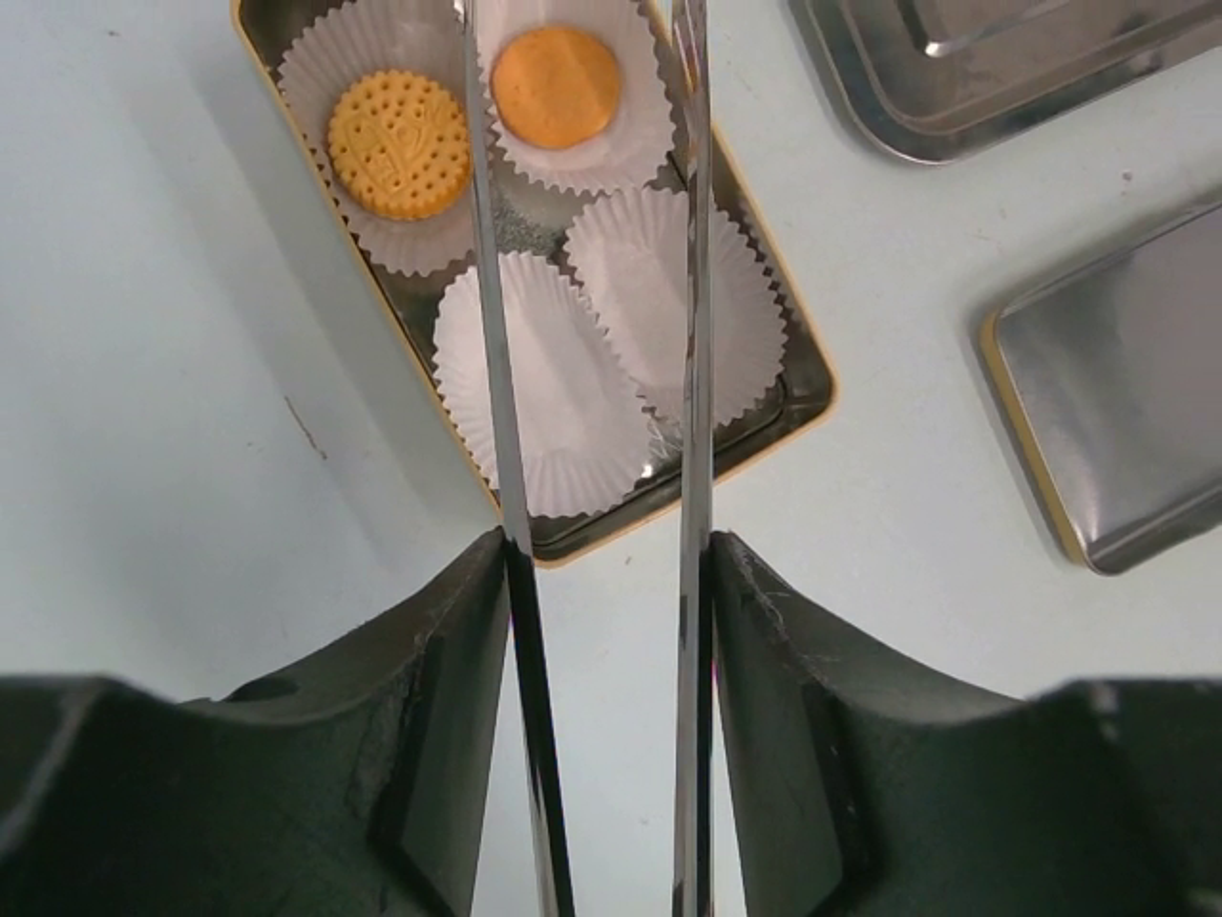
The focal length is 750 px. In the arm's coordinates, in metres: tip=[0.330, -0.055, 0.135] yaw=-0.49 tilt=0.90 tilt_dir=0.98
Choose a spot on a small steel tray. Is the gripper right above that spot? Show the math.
Small steel tray: at (791, 419)
Going straight down, the gripper lands at: (577, 524)
Gap right in the image ≈ 0.070 m
Gap up in the image ≈ 0.034 m
Image right, in the arm's axes = (cos(yaw), sin(yaw)) = (cos(-0.49), sin(-0.49)) = (0.882, -0.471)
Image up, in the arm's axes = (-sin(yaw), cos(yaw)) = (0.471, 0.882)
Move = gap right × image right + gap up × image up = 0.070 × (0.882, -0.471) + 0.034 × (0.471, 0.882) = (0.078, -0.003) m
Target = tip + move = (0.330, -0.055) + (0.078, -0.003) = (0.408, -0.058) m
Length of the move = √(0.078² + (-0.003)²) = 0.078 m
Lined up (within 0.02 m)? 0.078 ≥ 0.02, so no
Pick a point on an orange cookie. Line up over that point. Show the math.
Orange cookie: at (396, 132)
Going straight down, the gripper lands at: (577, 524)
Gap right in the image ≈ -0.059 m
Gap up in the image ≈ 0.130 m
Image right, in the arm's axes = (cos(yaw), sin(yaw)) = (cos(-0.49), sin(-0.49)) = (0.882, -0.471)
Image up, in the arm's axes = (-sin(yaw), cos(yaw)) = (0.471, 0.882)
Move = gap right × image right + gap up × image up = -0.059 × (0.882, -0.471) + 0.130 × (0.471, 0.882) = (0.009, 0.142) m
Target = tip + move = (0.330, -0.055) + (0.009, 0.142) = (0.339, 0.087) m
Length of the move = √(0.009² + 0.142²) = 0.142 m
Lined up before the move (within 0.02 m)? 0.142 ≥ 0.02, so no
